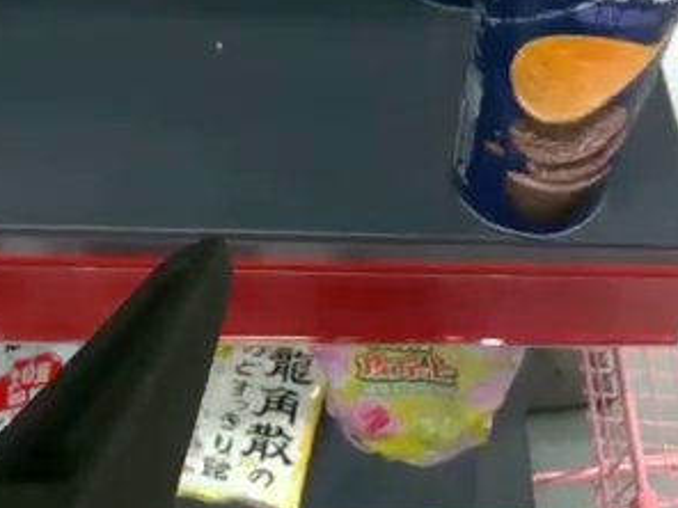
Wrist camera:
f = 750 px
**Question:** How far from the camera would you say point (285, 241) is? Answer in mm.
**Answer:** 302 millimeters

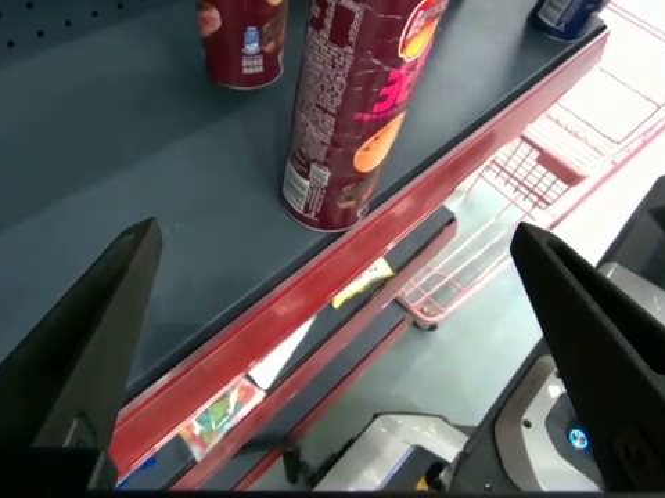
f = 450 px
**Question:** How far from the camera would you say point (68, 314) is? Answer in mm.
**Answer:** 86 millimeters

